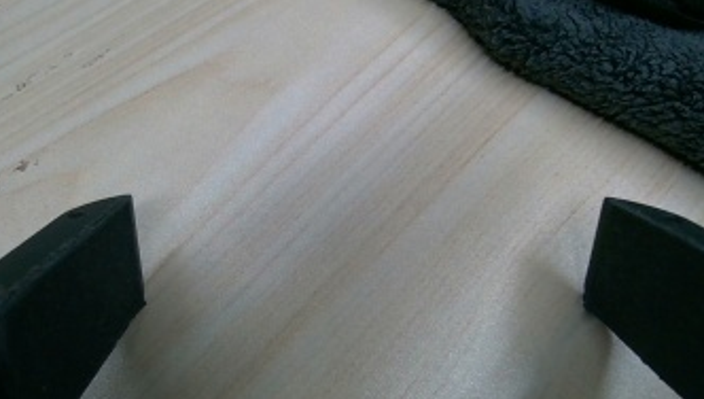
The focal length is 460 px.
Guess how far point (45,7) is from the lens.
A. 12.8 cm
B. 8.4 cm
A

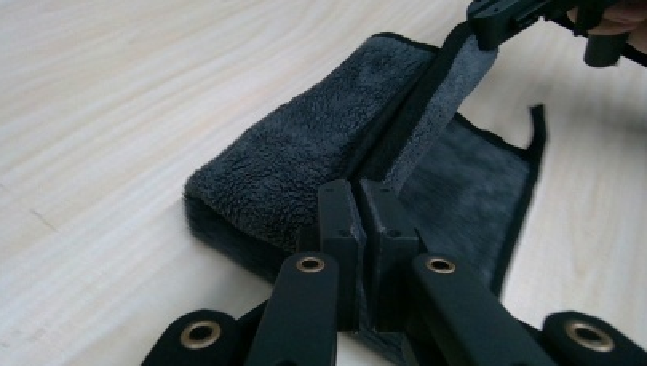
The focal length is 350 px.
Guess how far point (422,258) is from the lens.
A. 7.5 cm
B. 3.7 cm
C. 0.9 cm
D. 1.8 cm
A

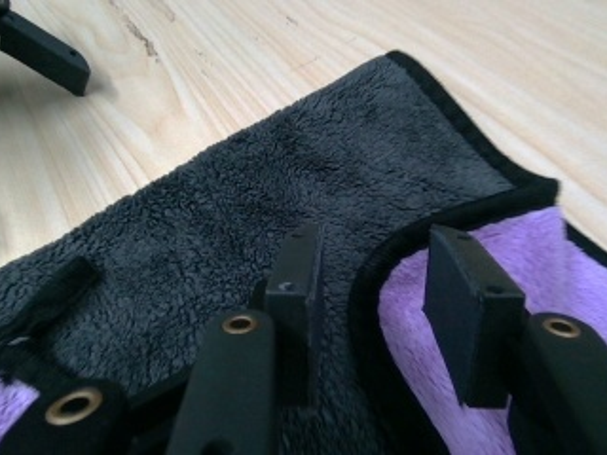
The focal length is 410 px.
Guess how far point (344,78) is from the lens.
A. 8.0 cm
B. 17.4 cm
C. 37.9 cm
B

